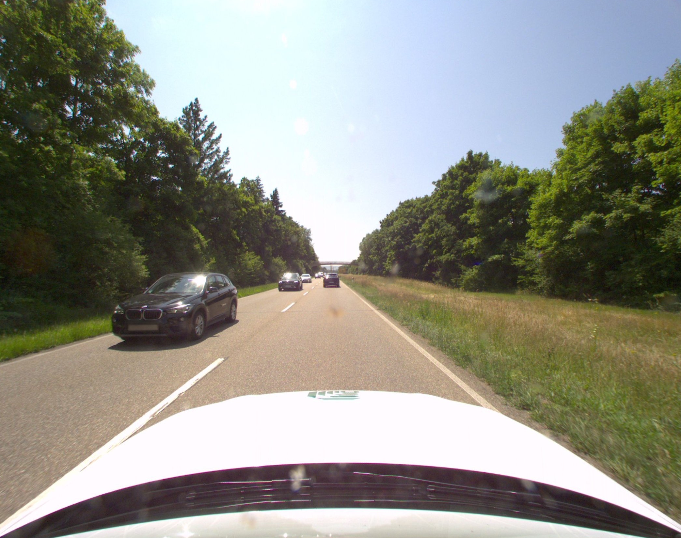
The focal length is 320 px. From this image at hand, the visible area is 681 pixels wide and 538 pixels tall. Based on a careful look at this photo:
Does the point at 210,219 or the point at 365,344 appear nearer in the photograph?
the point at 365,344

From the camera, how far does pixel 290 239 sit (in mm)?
77610

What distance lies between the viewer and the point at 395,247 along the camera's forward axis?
52.9 meters

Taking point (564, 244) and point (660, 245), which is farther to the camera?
point (564, 244)

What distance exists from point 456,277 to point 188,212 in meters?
29.7

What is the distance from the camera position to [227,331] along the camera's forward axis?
8.40m

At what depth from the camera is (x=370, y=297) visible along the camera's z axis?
61.7 ft

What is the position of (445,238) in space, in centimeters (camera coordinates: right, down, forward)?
(1216, -354, 3747)

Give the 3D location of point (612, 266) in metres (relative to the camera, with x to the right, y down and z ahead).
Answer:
(19.00, -0.16, 22.91)

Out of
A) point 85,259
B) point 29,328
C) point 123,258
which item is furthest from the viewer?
point 123,258

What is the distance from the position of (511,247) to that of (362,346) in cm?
2792

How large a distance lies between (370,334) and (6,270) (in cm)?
1247

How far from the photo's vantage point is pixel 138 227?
20.9 m

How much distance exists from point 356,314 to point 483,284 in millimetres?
25617

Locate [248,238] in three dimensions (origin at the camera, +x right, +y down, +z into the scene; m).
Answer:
(-13.42, -4.33, 45.29)

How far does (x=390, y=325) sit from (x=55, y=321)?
11.5 m

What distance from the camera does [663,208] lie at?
58.5ft

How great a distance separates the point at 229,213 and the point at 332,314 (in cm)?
2621

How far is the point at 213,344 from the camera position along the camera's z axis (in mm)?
6817

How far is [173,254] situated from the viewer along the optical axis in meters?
19.7

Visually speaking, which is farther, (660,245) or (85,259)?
(660,245)

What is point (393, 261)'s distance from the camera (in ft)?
188

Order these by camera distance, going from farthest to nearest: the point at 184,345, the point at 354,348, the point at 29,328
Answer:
the point at 29,328, the point at 184,345, the point at 354,348
